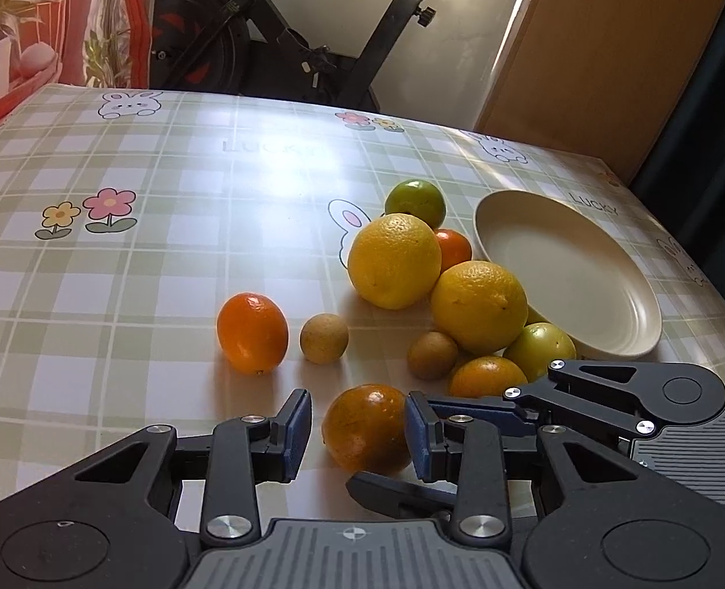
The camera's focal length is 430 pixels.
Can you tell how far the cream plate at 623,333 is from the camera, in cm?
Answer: Roughly 30.5 centimeters from the viewpoint.
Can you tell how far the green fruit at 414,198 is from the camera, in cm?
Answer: Roughly 29.3 centimeters from the viewpoint.
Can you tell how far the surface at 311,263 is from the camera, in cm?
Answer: Roughly 27.4 centimeters from the viewpoint.
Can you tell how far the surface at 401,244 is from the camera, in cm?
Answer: Roughly 22.9 centimeters from the viewpoint.
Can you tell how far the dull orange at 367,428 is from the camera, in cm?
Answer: Roughly 16.5 centimeters from the viewpoint.
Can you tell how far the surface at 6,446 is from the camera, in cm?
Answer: Roughly 13.8 centimeters from the viewpoint.
